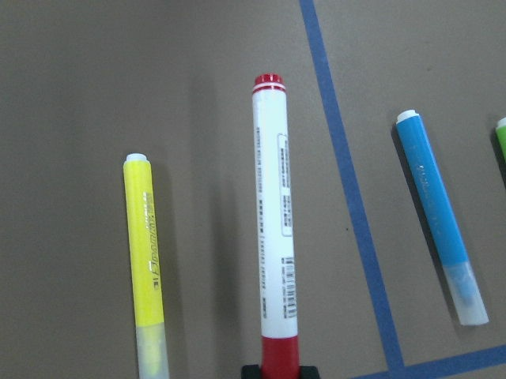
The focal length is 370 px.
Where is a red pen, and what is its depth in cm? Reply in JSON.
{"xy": [277, 262], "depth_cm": 14.4}
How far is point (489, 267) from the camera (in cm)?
22.7
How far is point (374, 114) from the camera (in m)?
0.244
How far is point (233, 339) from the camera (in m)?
0.210
